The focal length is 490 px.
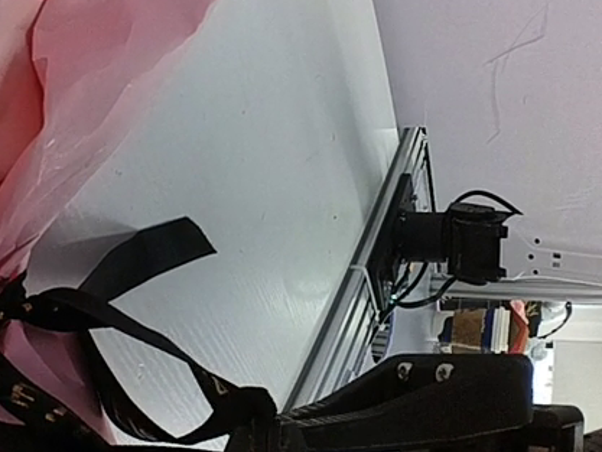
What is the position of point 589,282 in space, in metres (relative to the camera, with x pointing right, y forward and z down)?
(0.296, 0.445, 0.062)

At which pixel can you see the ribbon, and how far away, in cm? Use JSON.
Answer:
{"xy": [38, 314], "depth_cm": 14.9}

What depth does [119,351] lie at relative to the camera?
21.9 centimetres

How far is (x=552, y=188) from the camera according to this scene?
681 mm

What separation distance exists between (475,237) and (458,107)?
221mm

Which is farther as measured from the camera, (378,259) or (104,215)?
(378,259)

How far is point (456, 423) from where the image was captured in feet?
0.391

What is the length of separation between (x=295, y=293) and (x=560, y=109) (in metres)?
0.472

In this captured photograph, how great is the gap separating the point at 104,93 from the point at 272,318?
255mm

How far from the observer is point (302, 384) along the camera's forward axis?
406mm

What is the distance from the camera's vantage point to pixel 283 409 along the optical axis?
385mm

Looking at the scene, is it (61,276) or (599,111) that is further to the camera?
(599,111)

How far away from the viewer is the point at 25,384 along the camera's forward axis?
0.123 meters

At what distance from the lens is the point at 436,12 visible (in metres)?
0.582

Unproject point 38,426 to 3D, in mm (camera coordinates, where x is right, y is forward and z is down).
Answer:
(-74, 119, 59)

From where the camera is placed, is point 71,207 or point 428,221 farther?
point 428,221

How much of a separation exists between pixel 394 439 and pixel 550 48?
60.7 cm

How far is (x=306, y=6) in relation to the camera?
0.399m
